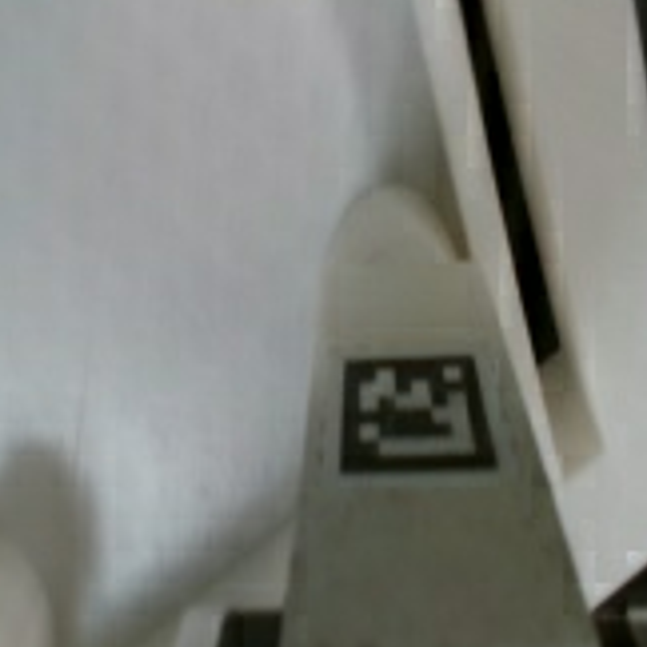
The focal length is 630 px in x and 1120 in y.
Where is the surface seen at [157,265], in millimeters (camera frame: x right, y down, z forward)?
(-37, -7, 147)

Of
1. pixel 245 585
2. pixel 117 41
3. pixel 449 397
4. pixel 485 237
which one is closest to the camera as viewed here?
pixel 449 397

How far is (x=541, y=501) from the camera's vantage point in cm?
6.9

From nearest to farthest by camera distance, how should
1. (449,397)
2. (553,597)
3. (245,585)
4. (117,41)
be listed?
1. (553,597)
2. (449,397)
3. (117,41)
4. (245,585)

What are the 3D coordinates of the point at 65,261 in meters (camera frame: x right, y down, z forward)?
(-0.057, -0.008, 0.147)

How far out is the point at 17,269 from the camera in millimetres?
148

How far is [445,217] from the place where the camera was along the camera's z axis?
0.458 ft

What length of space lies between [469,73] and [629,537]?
66 millimetres

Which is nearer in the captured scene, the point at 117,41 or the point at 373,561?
the point at 373,561

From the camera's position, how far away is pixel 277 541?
0.158 meters

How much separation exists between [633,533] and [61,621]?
0.452ft

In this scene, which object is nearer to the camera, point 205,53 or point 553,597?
point 553,597

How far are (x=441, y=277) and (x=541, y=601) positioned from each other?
46 mm

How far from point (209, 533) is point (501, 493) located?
10.5 centimetres

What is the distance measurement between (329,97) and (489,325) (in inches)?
2.27

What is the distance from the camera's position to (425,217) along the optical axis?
0.133m

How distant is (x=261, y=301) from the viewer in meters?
0.148

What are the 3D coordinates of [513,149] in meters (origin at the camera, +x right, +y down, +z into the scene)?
(0.040, -0.021, 0.131)

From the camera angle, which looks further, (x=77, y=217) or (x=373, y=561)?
(x=77, y=217)

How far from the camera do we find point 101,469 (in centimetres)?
15.8

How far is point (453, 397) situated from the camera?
0.266 feet

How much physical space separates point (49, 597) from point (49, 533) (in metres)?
0.011

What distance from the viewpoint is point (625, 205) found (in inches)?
4.47
